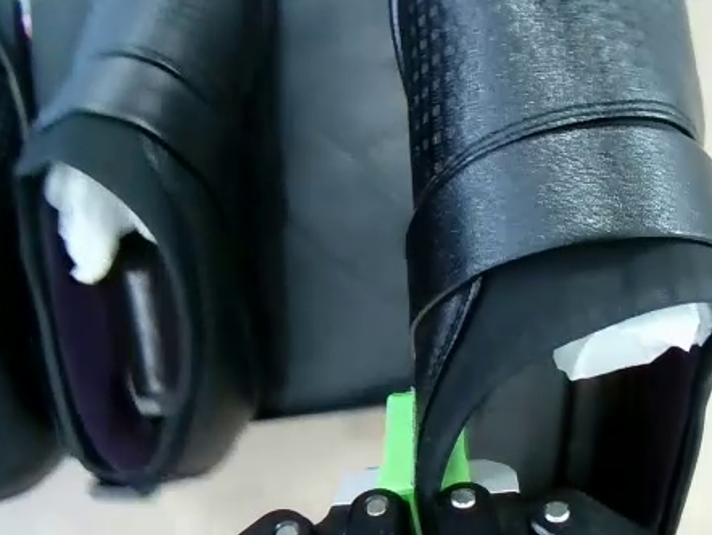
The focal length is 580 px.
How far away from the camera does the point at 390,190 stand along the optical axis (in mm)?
238

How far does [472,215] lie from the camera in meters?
0.10

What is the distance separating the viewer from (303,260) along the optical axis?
0.25 meters

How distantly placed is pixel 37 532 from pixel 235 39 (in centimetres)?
37.3

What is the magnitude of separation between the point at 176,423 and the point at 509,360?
119mm

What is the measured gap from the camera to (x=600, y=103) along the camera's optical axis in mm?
97

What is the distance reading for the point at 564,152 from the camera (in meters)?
0.10

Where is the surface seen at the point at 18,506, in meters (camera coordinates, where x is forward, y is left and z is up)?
(0.364, 0.258, -0.176)

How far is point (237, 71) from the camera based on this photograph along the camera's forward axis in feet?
0.66

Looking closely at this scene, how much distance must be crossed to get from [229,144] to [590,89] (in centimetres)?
13.1

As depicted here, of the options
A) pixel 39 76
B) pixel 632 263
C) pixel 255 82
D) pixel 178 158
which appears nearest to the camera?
pixel 632 263

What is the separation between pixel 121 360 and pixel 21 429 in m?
0.06

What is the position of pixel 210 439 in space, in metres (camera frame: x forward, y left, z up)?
(0.188, 0.050, -0.057)

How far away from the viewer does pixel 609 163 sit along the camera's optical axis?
0.305 ft

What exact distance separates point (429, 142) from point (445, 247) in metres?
0.02

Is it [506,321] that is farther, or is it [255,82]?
[255,82]

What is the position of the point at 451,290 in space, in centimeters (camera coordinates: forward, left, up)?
(10.3, -1.7, -0.4)

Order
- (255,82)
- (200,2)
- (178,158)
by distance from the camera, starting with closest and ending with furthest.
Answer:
1. (178,158)
2. (200,2)
3. (255,82)

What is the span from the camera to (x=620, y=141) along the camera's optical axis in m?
0.09

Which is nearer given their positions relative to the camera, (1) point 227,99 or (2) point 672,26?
(2) point 672,26

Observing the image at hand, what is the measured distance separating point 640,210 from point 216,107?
5.61 inches

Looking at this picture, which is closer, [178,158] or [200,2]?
[178,158]

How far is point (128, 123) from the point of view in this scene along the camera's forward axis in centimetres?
15.9
